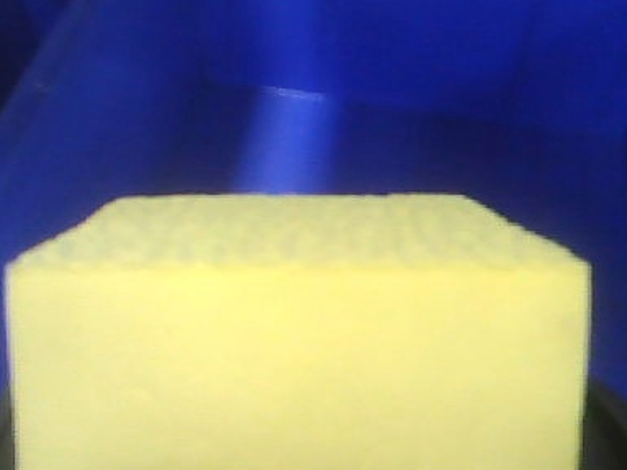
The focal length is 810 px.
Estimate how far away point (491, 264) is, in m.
0.081
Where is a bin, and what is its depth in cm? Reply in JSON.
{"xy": [464, 31], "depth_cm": 52.7}
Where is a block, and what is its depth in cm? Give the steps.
Location: (300, 408)
Opposite edges: (13, 415), (581, 415)
Size in pixels = 581 - 13 = 568 px
Actual size ≈ 5.7 cm
Distance = focal length · actual size / size in pixels = 810 · 5.7 / 568 = 8.1 cm
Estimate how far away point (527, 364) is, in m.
0.082
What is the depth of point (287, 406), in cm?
8.0
